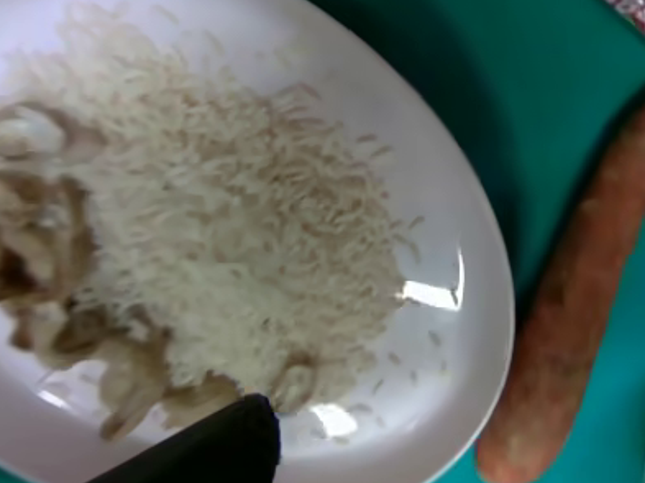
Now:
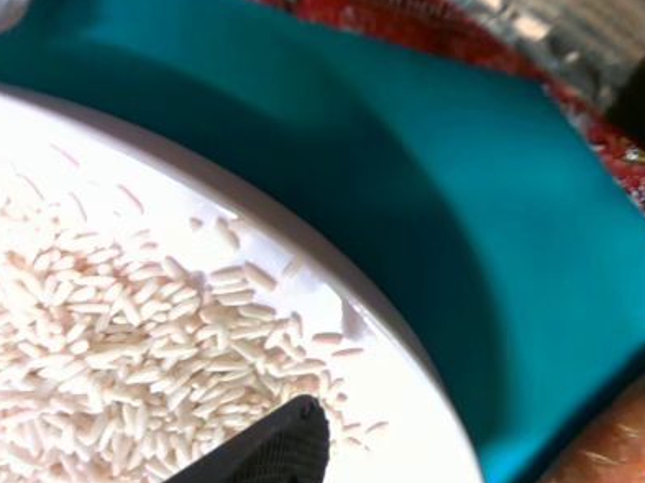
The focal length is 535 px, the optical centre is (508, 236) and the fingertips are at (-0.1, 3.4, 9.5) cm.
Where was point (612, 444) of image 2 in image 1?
[601, 189]
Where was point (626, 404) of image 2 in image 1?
[608, 159]
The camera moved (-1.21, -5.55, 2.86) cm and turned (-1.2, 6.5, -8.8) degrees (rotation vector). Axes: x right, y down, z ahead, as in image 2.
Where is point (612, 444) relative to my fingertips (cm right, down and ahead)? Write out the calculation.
Match in image 1: (601, 189)
Lens distortion: small
With the camera's turn undone = (601, 189) rotated by (1.2, -6.5, 8.8) degrees = (547, 188)
Shift in y = 188 - 444 = -256 px
Pixels from centre = 188 - 236 = -48 px
Depth = (focal length * move down - pixels from centre * move ahead) / shift = (535 * (-5.55) - (-48) * 2.86) / (-256) = (-2969.25 - (-137.28)) / (-256) = -2831.97 / (-256) = 11.1 cm
Right of the camera = (x - centre x) * depth / focal length = (612 - 508) * 11.1 / 535 = 2.2 cm
Down from the camera = (y - centre y) * depth / focal length = (444 - 236) * 11.1 / 535 = 4.3 cm
Offset = (right, down, depth) - fingertips = (2.2, 4.3, 11.1) - (-0.1, 3.4, 9.5) = (2.3, 0.9, 1.6) cm
Between the fingers? maybe
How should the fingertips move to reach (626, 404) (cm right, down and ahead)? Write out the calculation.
Match in image 1: (608, 159)
Lens distortion: small
With the camera's turn undone = (608, 159) rotated by (1.2, -6.5, 8.8) degrees = (558, 160)
Shift in y = 160 - 404 = -244 px
Pixels from centre = 160 - 236 = -76 px
Depth = (focal length * move down - pixels from centre * move ahead) / shift = (535 * (-5.55) - (-76) * 2.86) / (-244) = (-2969.25 - (-217.36)) / (-244) = -2751.89 / (-244) = 11.3 cm
Right of the camera = (x - centre x) * depth / focal length = (626 - 508) * 11.3 / 535 = 2.5 cm
Down from the camera = (y - centre y) * depth / focal length = (404 - 236) * 11.3 / 535 = 3.5 cm
Offset = (right, down, depth) - fingertips = (2.5, 3.5, 11.3) - (-0.1, 3.4, 9.5) = (2.6, 0.1, 1.8) cm
Between the fingers? no
